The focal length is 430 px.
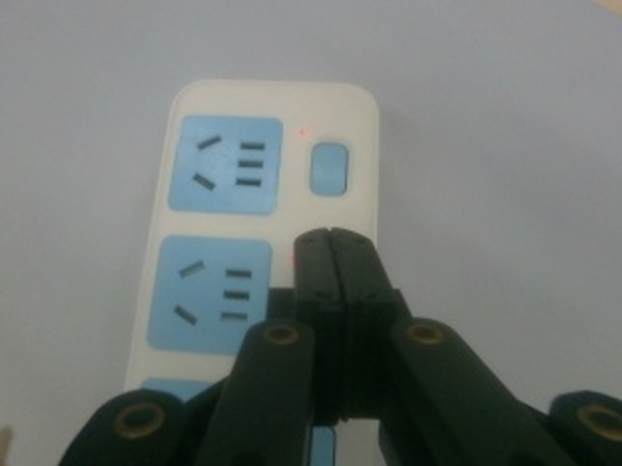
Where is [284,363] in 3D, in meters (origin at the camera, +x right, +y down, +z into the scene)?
(-0.004, 0.020, 0.066)

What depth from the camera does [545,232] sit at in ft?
0.54

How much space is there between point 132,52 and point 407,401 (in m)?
0.18

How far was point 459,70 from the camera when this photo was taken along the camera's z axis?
0.603 feet

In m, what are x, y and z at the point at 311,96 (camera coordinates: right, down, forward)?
(0.000, -0.047, 0.148)

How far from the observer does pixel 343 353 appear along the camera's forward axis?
0.08 meters

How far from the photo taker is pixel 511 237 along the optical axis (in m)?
0.17

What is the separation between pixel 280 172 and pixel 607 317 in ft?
0.41

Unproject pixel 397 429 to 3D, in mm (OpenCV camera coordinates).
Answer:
(14, 32, 70)

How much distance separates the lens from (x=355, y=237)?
0.11m

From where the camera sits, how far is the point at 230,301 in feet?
0.42

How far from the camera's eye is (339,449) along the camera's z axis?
0.10 m

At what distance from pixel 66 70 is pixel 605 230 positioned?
0.749 feet

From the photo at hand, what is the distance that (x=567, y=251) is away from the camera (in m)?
0.16

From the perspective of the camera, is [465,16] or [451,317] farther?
[465,16]

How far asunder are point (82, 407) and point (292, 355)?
119 millimetres

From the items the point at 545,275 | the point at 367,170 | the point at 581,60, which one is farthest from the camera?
the point at 581,60

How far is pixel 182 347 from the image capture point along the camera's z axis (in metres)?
0.12

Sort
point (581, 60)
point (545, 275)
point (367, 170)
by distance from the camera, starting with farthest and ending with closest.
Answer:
point (581, 60) → point (545, 275) → point (367, 170)

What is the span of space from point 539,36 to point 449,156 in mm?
70

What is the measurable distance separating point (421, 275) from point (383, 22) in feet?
0.37

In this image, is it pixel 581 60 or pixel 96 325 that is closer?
pixel 96 325

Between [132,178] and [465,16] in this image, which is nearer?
[132,178]
